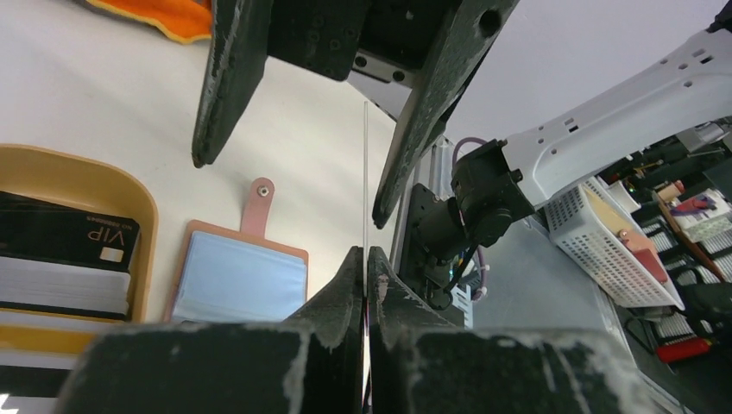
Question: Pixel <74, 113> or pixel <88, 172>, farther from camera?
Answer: pixel <74, 113>

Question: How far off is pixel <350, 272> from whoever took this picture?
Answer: 4.3 inches

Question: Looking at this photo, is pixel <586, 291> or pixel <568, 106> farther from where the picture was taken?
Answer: pixel <586, 291>

